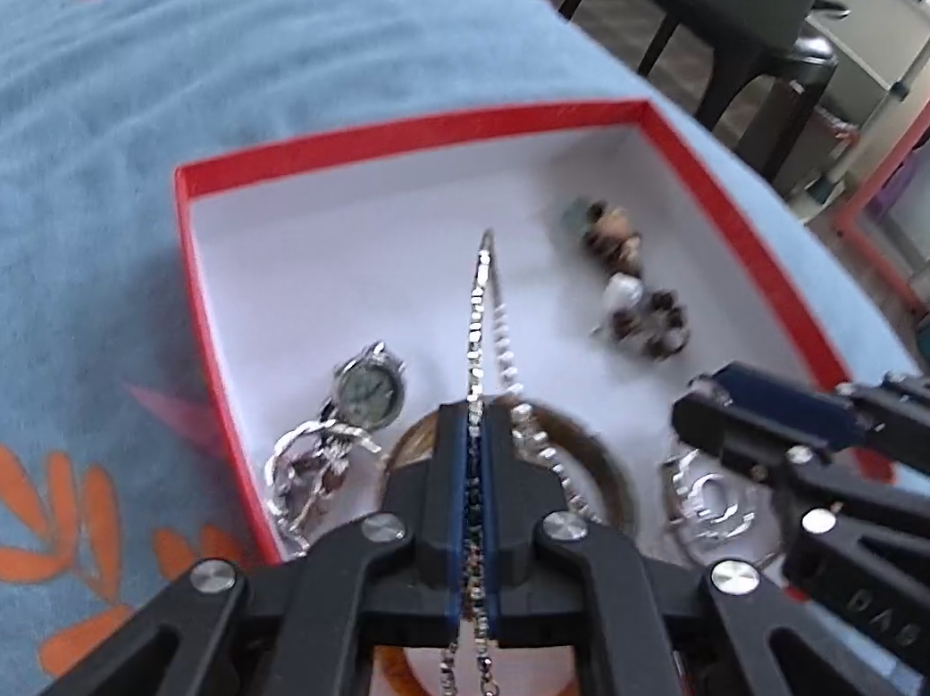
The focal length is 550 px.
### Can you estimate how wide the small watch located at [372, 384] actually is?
Around 0.9 inches.

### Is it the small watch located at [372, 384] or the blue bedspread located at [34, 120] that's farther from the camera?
The blue bedspread.

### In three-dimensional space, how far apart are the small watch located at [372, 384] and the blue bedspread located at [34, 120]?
Around 8.2 inches.

